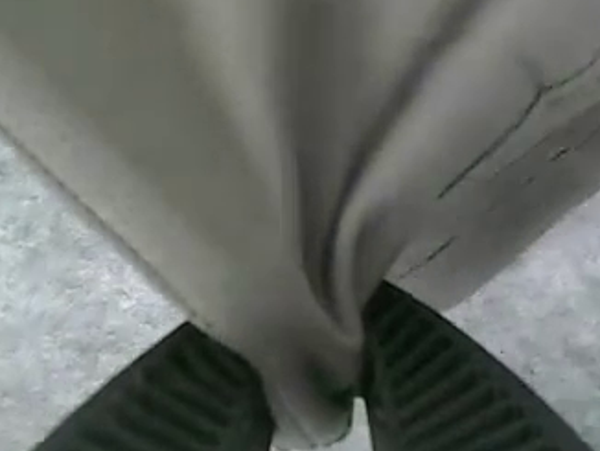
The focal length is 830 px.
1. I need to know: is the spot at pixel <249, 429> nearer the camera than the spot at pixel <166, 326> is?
Yep.
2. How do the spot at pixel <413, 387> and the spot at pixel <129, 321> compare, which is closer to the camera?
Of the spot at pixel <413, 387> and the spot at pixel <129, 321>, nearest the camera position is the spot at pixel <413, 387>.
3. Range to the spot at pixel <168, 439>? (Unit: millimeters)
The distance from the camera to the spot at pixel <168, 439> is 96 mm.
